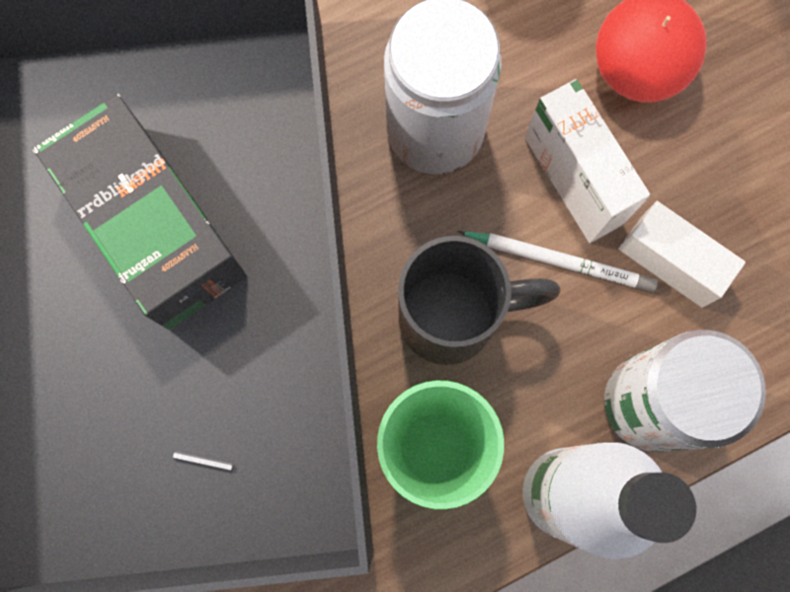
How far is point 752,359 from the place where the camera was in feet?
1.74

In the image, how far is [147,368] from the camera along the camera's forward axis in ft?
2.12

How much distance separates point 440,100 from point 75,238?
28.8cm

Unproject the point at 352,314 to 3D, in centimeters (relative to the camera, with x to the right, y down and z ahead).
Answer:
(-3.0, 1.3, 65.6)

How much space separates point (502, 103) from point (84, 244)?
1.029 ft

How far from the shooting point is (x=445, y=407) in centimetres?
60.5

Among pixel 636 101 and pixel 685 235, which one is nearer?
pixel 685 235

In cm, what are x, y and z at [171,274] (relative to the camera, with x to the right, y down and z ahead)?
(-14.0, -1.3, 59.2)

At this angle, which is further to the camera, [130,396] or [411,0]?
[411,0]

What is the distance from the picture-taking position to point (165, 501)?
2.071 ft

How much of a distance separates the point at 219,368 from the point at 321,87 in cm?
20.6

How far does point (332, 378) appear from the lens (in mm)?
645

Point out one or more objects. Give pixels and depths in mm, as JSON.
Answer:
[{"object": "cup", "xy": [440, 444], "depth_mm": 636}]

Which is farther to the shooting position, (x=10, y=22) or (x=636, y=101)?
(x=636, y=101)

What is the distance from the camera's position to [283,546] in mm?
626

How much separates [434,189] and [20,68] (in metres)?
0.31

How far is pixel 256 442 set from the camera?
63.8 cm

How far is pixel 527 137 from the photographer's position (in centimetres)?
67.1
